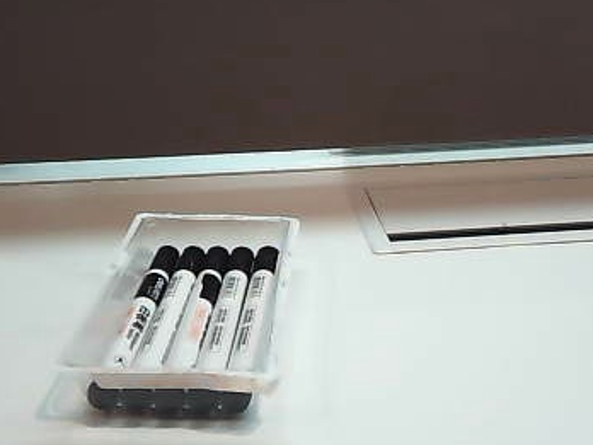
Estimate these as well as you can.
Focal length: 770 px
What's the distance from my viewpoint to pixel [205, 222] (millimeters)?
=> 493mm
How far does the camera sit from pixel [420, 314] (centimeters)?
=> 44.1cm
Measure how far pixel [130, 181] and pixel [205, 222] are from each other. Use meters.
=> 0.158m
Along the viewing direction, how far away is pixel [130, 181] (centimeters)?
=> 62.7cm
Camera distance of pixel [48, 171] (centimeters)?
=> 62.4cm
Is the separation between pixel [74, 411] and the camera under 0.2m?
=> no
